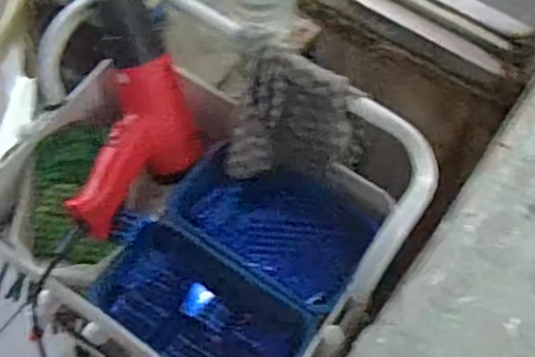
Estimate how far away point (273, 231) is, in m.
0.741
